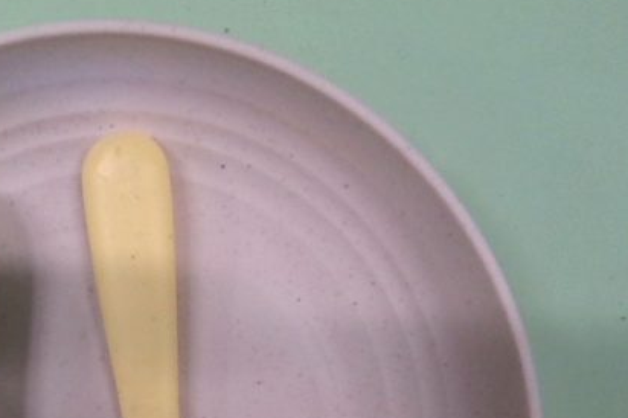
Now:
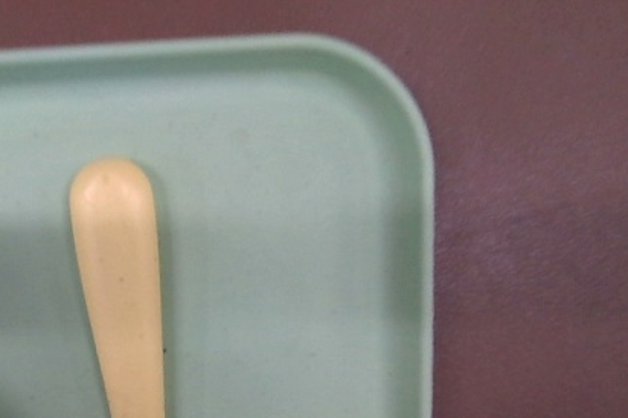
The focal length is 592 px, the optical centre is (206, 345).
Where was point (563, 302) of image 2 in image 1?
out of view
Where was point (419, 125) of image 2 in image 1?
out of view
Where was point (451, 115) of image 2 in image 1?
out of view
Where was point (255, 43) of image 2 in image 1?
out of view
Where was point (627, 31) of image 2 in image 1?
out of view
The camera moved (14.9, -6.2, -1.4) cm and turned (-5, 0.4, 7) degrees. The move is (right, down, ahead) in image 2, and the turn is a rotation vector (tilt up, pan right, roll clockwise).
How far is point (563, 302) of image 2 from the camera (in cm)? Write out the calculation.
In image 1: out of view, so can't triangulate
Depth ~ 16.4 cm
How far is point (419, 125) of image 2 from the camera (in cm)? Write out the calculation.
In image 1: out of view, so can't triangulate
Depth ~ 14.3 cm
